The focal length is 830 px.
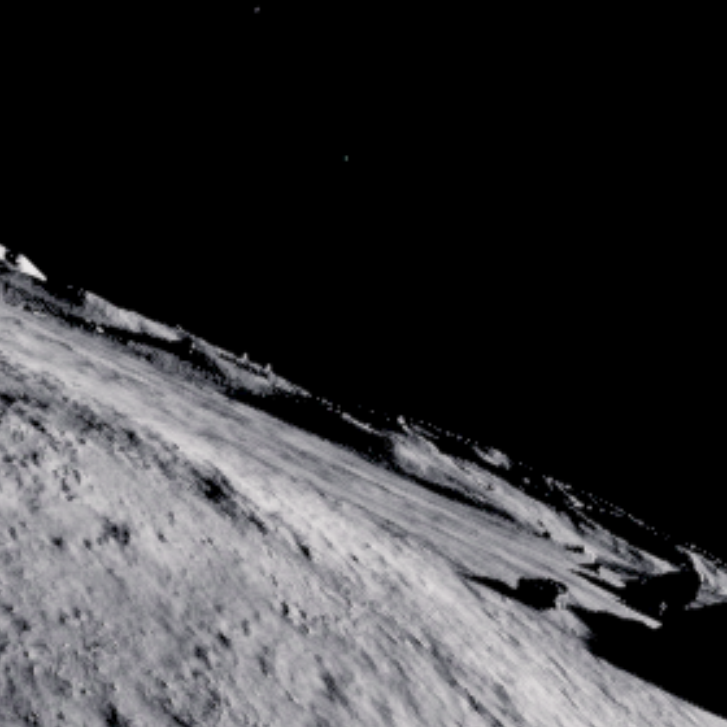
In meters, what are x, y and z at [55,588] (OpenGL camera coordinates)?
(-4.52, -3.32, -11.44)

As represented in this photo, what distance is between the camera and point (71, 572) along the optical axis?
12.2 m

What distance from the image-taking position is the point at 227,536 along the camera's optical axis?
1929 cm

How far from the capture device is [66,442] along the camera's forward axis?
19443 mm

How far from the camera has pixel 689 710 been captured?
36.1 m

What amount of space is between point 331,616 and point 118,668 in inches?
313

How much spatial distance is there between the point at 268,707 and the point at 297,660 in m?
2.43

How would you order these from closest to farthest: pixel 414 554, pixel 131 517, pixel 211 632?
pixel 211 632 → pixel 131 517 → pixel 414 554

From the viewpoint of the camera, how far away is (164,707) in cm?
1007

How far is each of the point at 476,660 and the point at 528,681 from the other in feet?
7.34

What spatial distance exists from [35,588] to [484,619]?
2096cm

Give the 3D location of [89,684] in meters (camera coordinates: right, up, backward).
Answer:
(-3.38, -3.98, -9.59)

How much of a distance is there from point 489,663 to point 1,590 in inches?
619

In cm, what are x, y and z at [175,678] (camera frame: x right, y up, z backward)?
(-262, -441, -1095)

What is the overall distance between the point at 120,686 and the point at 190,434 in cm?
2974

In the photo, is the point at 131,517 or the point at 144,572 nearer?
the point at 144,572

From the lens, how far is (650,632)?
2238 inches

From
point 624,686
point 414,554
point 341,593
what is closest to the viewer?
point 341,593

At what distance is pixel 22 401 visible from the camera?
860 inches

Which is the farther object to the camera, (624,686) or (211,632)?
(624,686)

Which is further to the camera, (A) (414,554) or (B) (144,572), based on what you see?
(A) (414,554)

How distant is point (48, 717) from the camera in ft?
27.9

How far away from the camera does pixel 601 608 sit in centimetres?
5542
